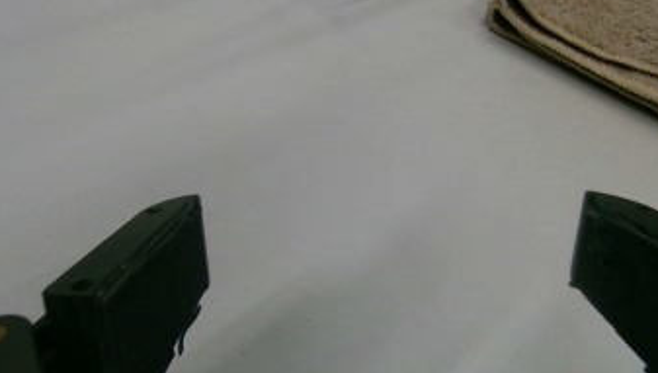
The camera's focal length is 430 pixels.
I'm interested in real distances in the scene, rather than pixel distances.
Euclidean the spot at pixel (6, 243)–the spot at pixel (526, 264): 7.0in
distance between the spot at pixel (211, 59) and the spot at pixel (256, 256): 4.3in
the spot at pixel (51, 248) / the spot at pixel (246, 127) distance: 3.2in
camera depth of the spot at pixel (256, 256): 5.7in
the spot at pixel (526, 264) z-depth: 6.0in
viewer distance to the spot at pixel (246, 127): 7.1in
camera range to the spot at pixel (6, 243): 5.6in
